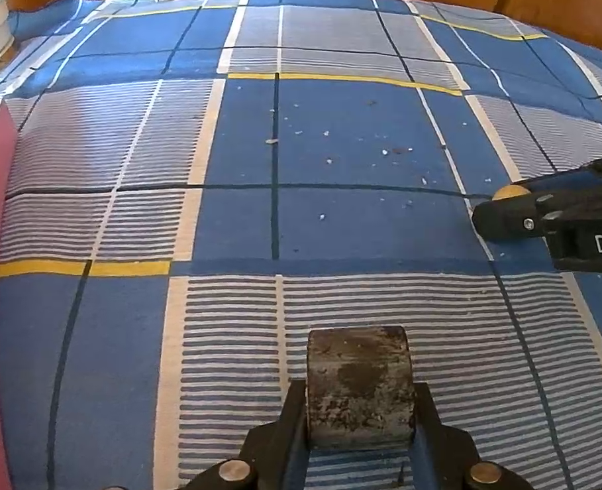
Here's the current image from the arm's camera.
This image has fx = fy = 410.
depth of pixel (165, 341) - 0.132 m
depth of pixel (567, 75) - 0.319 m
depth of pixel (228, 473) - 0.071 m
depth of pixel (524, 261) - 0.165 m
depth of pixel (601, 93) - 0.297 m
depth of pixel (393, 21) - 0.341 m
